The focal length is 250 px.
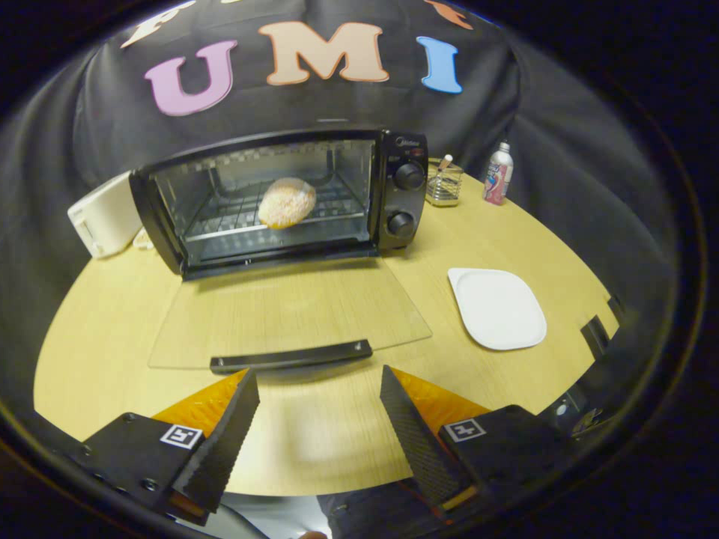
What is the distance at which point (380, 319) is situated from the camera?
277mm

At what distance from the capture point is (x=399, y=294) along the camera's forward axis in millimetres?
309

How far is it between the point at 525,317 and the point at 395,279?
200 millimetres

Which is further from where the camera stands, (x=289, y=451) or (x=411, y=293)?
(x=411, y=293)

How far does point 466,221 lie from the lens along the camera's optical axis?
0.478 meters

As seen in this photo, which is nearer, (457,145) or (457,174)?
(457,174)

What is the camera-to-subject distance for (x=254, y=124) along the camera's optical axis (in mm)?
533

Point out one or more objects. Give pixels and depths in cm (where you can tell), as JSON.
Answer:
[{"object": "small glass holder", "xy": [443, 183]}, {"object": "white plate", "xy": [498, 308], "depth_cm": 28.9}, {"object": "pale wooden counter", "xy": [314, 427], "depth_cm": 17.5}, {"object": "bottle", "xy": [498, 174], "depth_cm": 50.3}, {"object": "black toaster oven", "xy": [391, 200], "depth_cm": 28.8}, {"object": "white appliance", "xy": [105, 213]}]

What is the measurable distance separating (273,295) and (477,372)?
0.871 feet

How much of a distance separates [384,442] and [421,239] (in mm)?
345

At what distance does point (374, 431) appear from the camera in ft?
0.579

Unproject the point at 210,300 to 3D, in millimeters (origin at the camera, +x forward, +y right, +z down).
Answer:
(270, -190, 45)

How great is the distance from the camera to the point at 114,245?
32.0cm

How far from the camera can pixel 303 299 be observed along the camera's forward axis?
11.34 inches

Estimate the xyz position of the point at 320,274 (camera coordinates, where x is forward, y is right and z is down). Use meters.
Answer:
(0.324, -0.051, 0.007)

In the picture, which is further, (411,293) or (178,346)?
(411,293)

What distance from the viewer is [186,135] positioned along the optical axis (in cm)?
47.9

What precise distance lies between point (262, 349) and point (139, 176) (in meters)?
0.260
